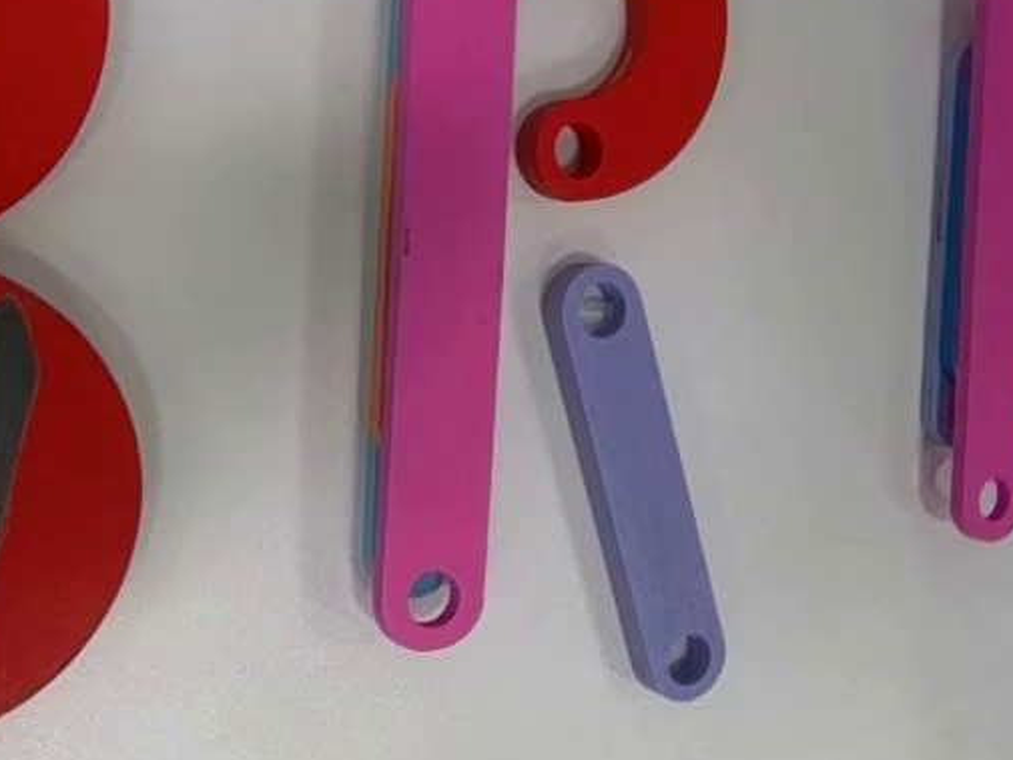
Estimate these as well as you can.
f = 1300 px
**Question:** What distance separates the purple plastic bar seen at (592, 301) from the camera?
**Answer:** 242 mm

**Question:** How far does the purple plastic bar seen at (592, 301) extend at its longest?
**Answer:** 87 mm

